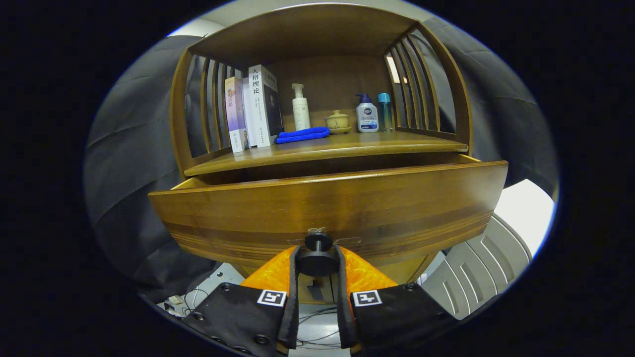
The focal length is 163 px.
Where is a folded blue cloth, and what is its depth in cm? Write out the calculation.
Pixel: (302, 135)
Opposite edges: (276, 138), (330, 130)
Size in pixels = sqrt((330 - 276)^2 + (138 - 130)^2) = 55 px
Actual size ≈ 13.3 cm
Depth = focal length * actual size / size in pixels = 163 * 13.3 / 55 = 39.4 cm
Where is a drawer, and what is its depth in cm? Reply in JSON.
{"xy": [328, 208], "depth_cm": 13.6}
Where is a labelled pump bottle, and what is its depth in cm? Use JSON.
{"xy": [367, 115], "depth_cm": 41.3}
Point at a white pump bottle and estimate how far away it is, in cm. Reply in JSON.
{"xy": [300, 107], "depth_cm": 39.9}
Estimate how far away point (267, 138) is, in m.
0.363
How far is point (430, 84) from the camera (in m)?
0.222
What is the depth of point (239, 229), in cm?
14.9
